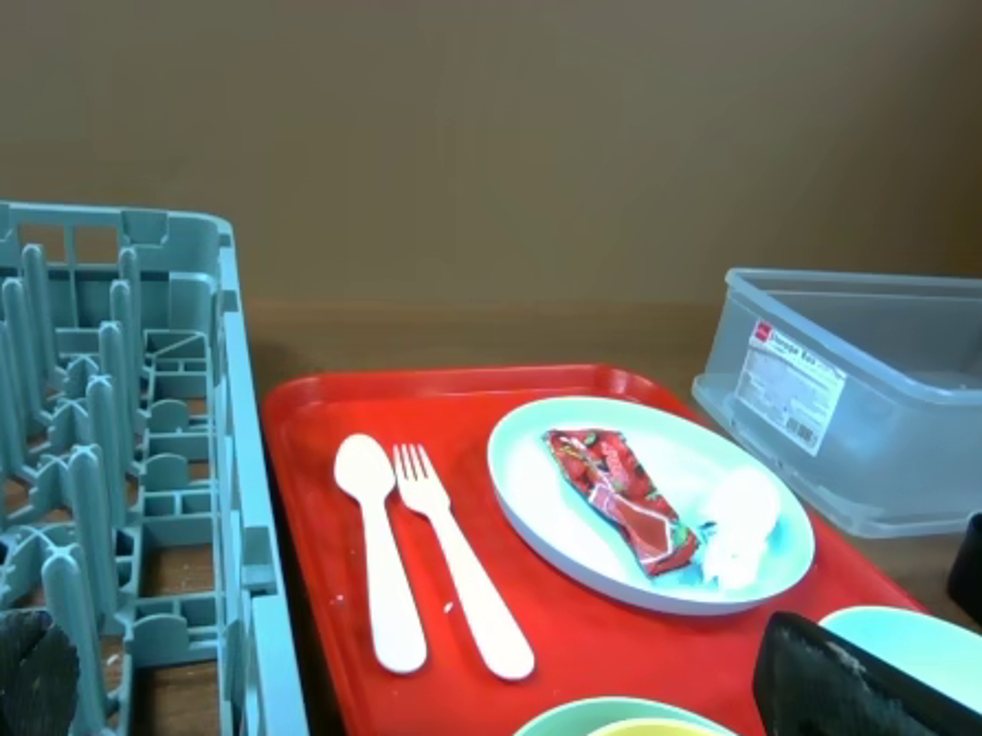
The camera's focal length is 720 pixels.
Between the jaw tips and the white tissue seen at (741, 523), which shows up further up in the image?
The white tissue seen at (741, 523)
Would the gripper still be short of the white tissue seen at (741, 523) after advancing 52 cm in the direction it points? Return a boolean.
False
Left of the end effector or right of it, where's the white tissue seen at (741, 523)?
right
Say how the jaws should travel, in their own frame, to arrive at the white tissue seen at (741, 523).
18.3 cm right, 16.8 cm down and 25.8 cm forward
